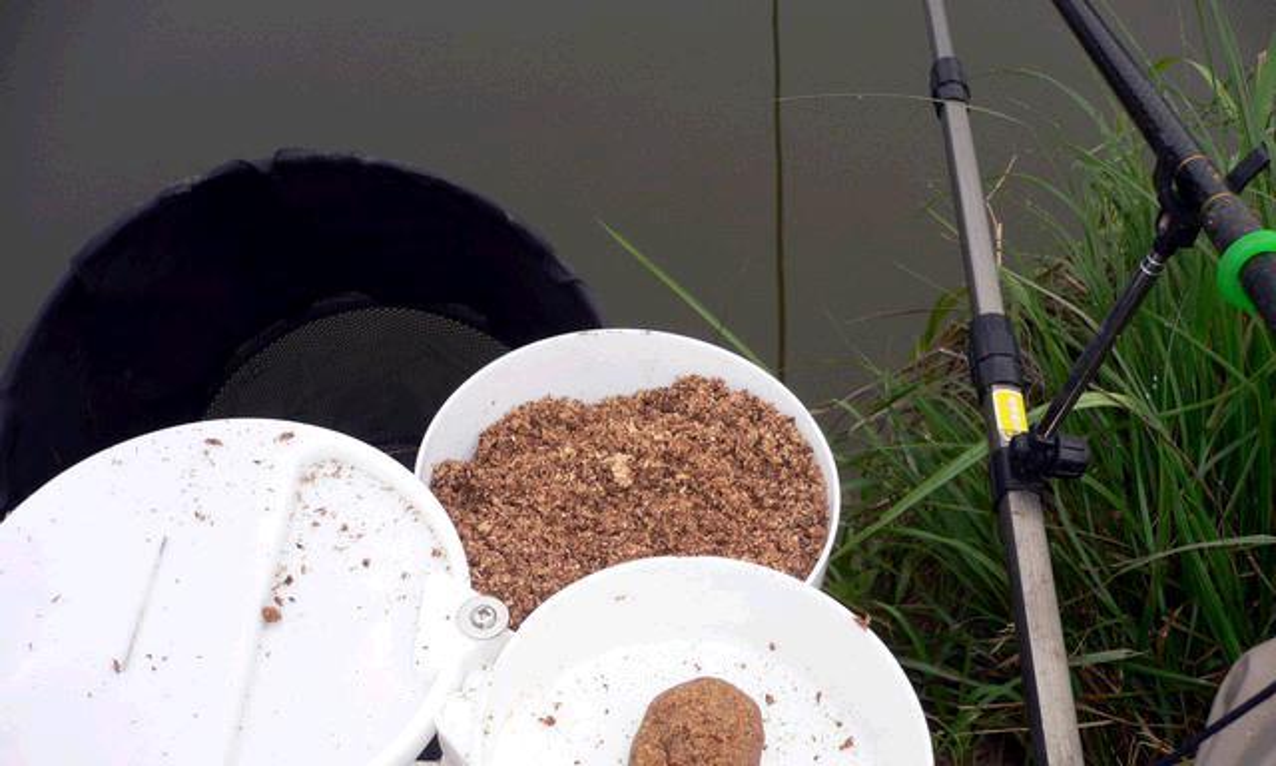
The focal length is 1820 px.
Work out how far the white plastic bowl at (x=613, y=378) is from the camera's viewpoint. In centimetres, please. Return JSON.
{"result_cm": 112.0}
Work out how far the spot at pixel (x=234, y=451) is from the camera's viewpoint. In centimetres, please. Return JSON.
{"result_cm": 91.4}
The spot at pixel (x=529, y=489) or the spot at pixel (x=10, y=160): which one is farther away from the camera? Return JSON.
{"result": "spot at pixel (x=10, y=160)"}
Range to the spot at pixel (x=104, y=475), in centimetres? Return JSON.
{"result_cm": 90.0}
